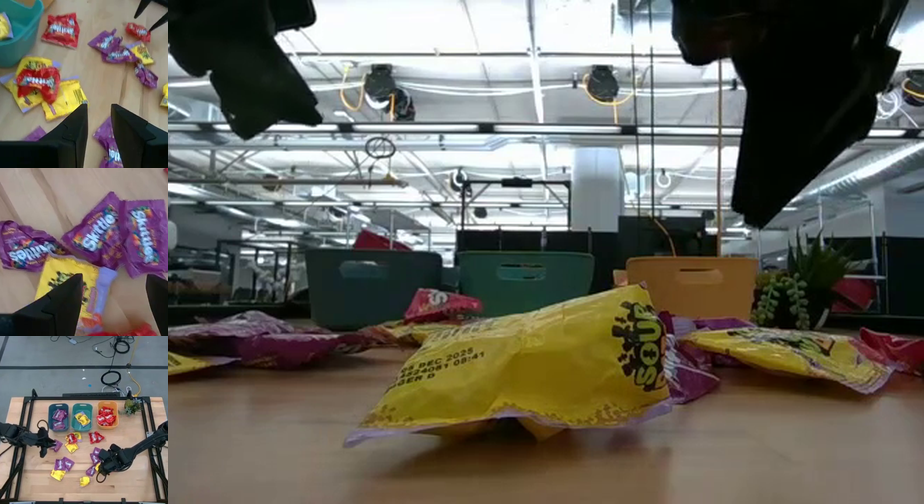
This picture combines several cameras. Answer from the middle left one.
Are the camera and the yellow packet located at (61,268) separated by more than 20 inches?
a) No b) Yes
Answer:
a)
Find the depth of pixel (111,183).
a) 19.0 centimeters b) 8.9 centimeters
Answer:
a)
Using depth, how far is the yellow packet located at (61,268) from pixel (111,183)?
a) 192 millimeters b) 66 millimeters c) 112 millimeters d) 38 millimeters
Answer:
c)
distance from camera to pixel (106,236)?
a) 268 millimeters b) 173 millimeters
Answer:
b)
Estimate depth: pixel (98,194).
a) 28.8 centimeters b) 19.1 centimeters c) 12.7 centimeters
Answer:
b)
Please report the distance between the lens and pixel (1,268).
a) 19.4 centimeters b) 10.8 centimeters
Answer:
a)
